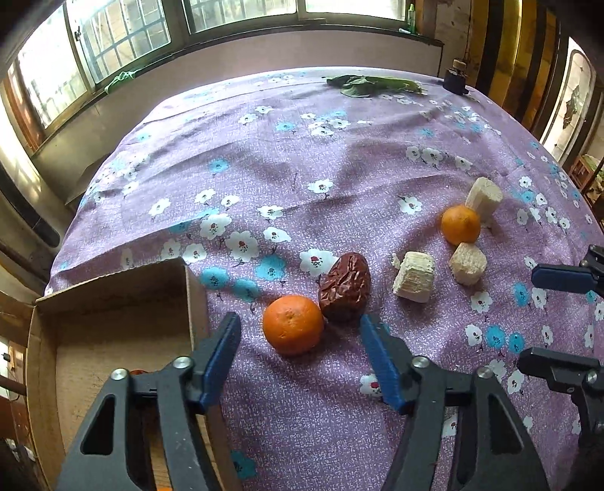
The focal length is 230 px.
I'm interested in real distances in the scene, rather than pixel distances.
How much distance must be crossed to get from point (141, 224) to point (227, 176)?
0.105m

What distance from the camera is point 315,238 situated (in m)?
0.171

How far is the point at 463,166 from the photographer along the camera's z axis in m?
0.205

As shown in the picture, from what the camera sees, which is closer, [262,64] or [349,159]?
[349,159]

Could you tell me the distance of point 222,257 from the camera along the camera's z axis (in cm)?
17.0

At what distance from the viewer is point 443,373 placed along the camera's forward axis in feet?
0.216

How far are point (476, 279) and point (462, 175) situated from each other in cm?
13.5

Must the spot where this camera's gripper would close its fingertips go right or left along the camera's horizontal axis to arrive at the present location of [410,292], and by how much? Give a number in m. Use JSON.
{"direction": "right", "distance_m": 0.065}

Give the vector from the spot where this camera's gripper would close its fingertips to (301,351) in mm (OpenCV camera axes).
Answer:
(0, 18, -12)

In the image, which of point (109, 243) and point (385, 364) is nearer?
point (385, 364)

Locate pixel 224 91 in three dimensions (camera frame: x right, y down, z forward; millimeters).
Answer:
(-164, -343, 380)

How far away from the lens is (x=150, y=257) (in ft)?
0.567

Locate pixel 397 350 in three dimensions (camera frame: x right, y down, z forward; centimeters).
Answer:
(3.9, 3.9, 8.3)

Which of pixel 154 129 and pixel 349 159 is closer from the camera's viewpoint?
pixel 349 159

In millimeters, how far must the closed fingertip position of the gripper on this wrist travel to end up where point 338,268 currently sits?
36

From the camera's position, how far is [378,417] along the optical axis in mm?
103

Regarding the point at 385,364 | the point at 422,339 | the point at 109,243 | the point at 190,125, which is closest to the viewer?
the point at 385,364

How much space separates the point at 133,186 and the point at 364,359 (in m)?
0.318

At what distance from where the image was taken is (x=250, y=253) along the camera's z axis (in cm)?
16.8

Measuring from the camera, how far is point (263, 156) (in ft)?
0.729

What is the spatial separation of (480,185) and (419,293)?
0.125 meters

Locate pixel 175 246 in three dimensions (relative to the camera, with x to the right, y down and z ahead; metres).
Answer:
(-0.107, -0.007, 0.176)

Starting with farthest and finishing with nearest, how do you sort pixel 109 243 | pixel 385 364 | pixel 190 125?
pixel 190 125 > pixel 109 243 > pixel 385 364

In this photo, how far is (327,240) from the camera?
0.170 meters

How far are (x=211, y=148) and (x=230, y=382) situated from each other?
0.251m

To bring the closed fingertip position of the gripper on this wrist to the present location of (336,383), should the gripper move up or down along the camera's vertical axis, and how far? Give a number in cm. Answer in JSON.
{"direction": "down", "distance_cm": 3.8}

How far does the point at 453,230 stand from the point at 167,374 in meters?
0.190
